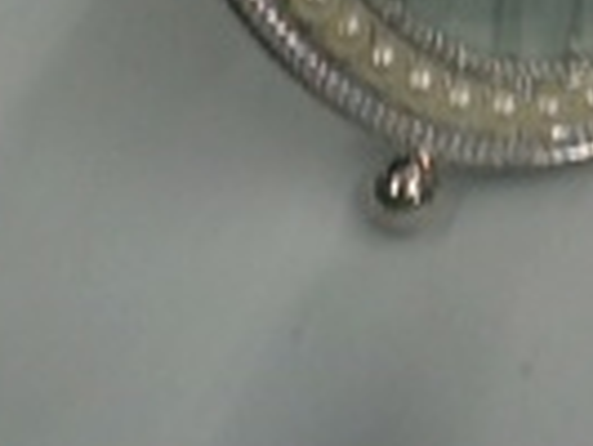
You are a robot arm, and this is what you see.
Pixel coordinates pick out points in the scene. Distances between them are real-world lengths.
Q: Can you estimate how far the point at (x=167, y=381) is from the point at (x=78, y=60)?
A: 2.8 inches.
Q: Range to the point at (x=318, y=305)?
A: 6.3 inches.
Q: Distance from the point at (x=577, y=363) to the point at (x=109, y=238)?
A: 3.1 inches.
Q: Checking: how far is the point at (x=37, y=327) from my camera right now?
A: 6.2 inches.
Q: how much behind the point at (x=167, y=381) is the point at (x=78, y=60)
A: 1.3 inches.
